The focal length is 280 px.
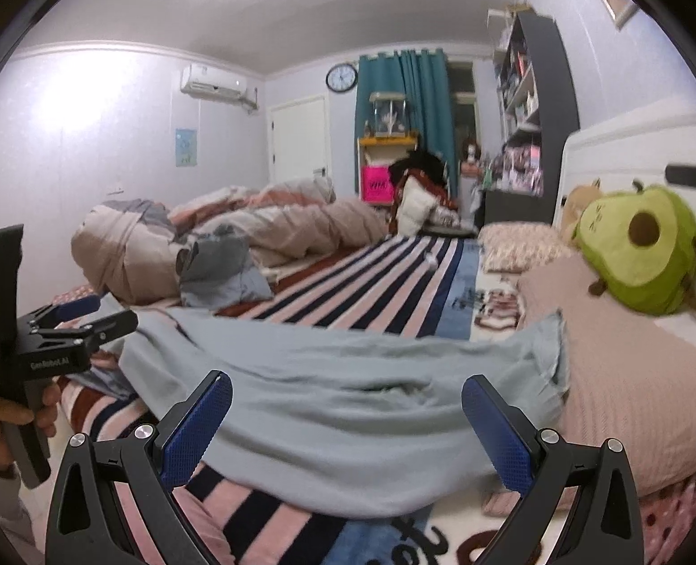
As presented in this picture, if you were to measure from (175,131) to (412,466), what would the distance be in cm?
309.6

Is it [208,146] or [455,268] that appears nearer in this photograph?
[455,268]

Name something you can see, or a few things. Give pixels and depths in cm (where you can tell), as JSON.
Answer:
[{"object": "patterned pillow", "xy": [517, 246], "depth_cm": 78.9}, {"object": "pants", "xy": [342, 394], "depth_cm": 30.7}, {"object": "avocado plush", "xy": [643, 259]}, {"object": "pink knit cover", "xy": [620, 385]}]

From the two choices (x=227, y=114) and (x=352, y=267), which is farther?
(x=227, y=114)

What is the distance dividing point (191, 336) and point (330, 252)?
2.377ft

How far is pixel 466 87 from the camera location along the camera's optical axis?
90.08 inches

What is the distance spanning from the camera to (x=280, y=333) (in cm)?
50.1

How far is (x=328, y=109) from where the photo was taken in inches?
115.12

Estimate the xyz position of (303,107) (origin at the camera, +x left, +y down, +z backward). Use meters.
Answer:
(0.564, -2.273, -3.022)

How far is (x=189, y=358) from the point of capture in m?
0.352

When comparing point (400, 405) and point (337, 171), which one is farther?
point (337, 171)

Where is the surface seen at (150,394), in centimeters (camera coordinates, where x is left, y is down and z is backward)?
(25.6, 14.3, -26.9)

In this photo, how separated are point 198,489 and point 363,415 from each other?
0.200 metres

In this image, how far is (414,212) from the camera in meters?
1.939

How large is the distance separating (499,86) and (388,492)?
3072 millimetres

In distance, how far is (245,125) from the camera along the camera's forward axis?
2.956 m

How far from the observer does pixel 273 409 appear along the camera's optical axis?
0.304 m

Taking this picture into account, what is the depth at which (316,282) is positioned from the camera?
786mm
